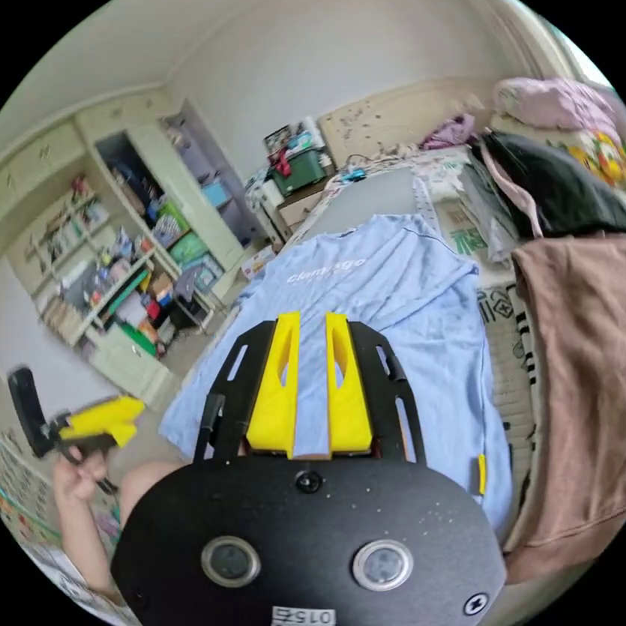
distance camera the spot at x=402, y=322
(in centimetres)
31.6
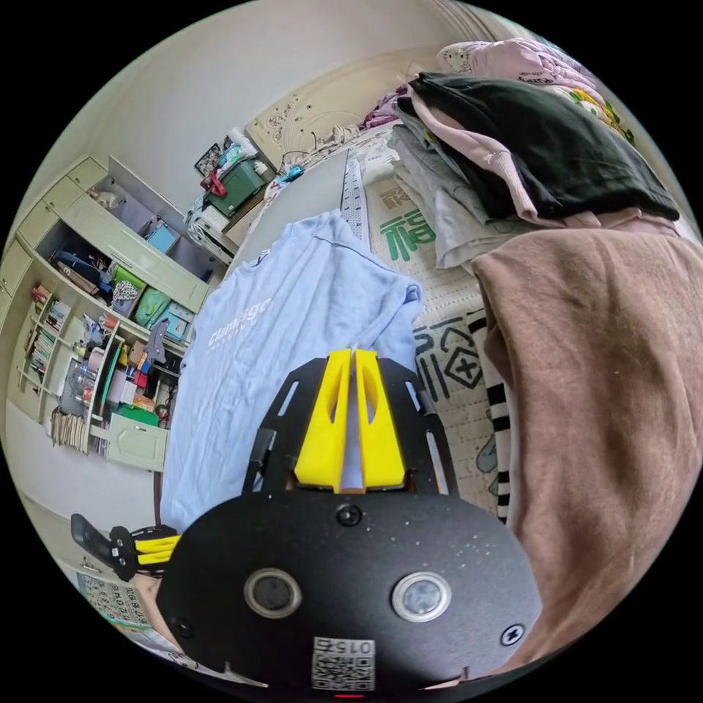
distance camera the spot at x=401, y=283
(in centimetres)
21.2
